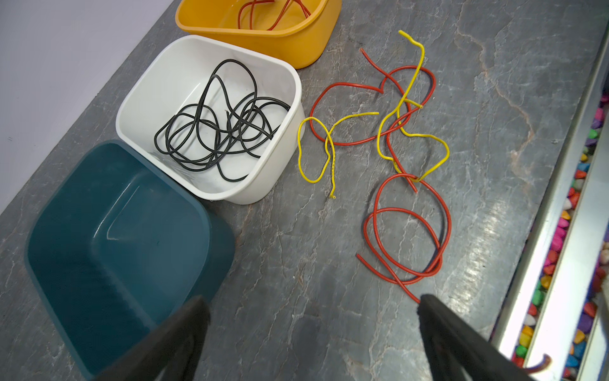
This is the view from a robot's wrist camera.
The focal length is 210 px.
**Sideways move to line up with the teal bin at column 127, row 249, please. A rough figure will do. Tell me briefly.**
From here, 10 in to the left.

**How far should the hand move laterally to line up with the white bin at column 172, row 82? A rough figure will do. Tell me briefly.**
8 in to the left to line up with the white bin at column 172, row 82.

**I'd like the distance from the camera to the yellow bin at column 295, row 43. A rough figure will do. Tell me briefly.**
Around 11 in.

**In which lateral direction, left or right, does the yellow bin at column 295, row 43 sit relative to the gripper? Tell me briefly.**
Should be left.

**How far up or down in the gripper frame must the TCP shift to be aligned with the yellow bin at column 295, row 43? A rough figure will do. Tell me briefly.**
A correction of 5 in up.

**how far till the fingertips are even with the teal bin at column 127, row 249
A rough figure will do. Tell me briefly.**
7 in.

